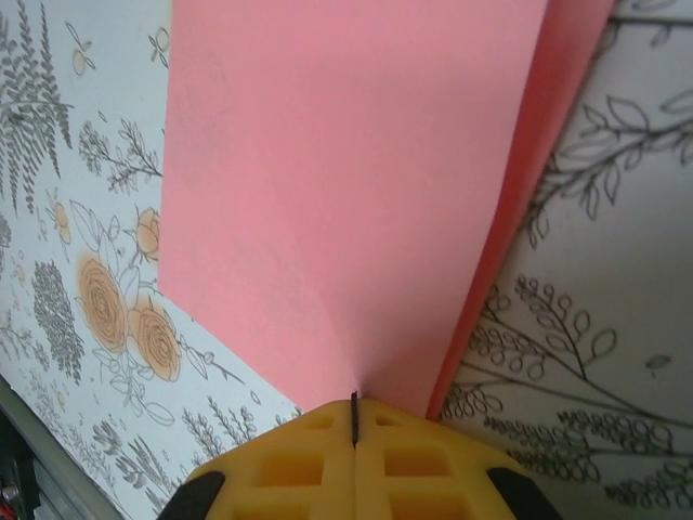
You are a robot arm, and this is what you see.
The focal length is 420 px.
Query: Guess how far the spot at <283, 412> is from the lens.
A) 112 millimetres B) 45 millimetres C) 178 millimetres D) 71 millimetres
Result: A
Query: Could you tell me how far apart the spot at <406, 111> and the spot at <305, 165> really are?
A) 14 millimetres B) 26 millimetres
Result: B
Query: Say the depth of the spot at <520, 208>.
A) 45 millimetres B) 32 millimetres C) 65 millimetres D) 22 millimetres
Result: C
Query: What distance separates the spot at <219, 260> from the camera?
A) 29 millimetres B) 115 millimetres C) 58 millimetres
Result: B
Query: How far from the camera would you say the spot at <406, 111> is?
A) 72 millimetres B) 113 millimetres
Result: A
